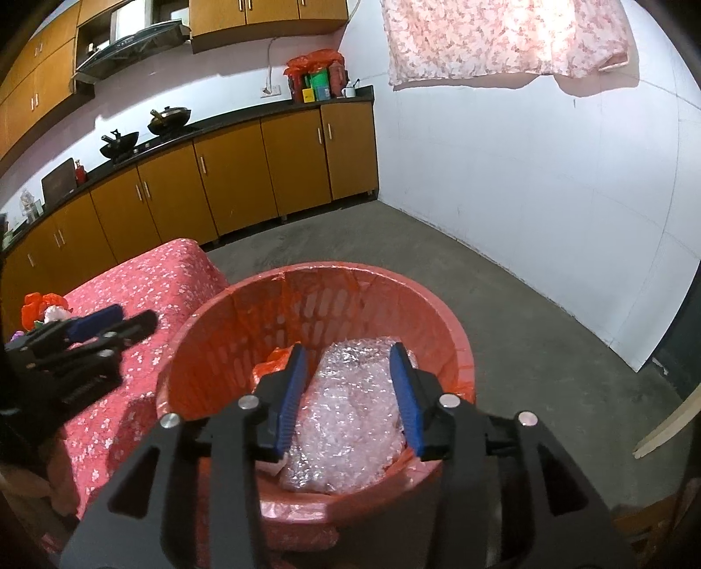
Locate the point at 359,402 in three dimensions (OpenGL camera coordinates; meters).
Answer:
(0.011, -0.116, -0.249)

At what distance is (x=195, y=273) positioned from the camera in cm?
40.8

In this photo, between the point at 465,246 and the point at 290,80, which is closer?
the point at 465,246

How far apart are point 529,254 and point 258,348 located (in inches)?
42.72

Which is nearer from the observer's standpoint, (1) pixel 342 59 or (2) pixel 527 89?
(2) pixel 527 89

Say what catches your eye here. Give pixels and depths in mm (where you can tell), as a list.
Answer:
- orange plastic bag (274, 365)
- red plastic basket (443, 315): 236 mm
- flowered cloth (503, 39)
- wooden plank (666, 429)

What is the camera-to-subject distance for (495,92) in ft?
2.426

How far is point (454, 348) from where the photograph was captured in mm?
205

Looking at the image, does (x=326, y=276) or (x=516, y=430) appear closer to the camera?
(x=516, y=430)

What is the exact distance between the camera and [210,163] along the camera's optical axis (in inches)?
51.38

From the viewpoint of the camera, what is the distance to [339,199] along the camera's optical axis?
6.209ft

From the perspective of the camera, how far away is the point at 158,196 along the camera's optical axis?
1.239 metres

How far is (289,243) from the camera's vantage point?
1.512 metres

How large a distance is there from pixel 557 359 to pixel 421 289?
0.777m

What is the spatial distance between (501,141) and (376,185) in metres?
1.110

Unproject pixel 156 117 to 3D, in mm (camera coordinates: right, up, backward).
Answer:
(-1113, 977, -1021)

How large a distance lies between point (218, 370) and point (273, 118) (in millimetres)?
1549

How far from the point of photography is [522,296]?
935 mm
